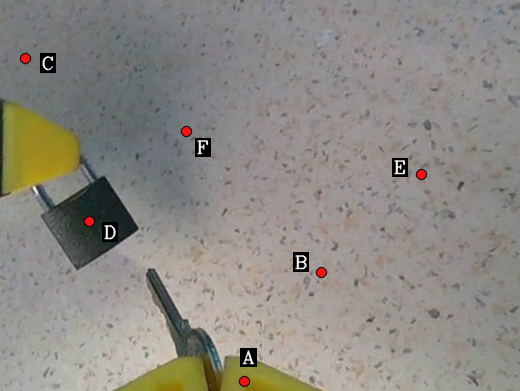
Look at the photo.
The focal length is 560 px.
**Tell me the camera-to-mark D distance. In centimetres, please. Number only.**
22.8

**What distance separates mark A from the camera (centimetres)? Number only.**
8.2

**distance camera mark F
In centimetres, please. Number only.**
29.5

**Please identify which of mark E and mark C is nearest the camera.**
mark E

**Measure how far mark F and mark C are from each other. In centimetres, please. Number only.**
19.2

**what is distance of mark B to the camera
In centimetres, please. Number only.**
23.0

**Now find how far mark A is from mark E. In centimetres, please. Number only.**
16.0

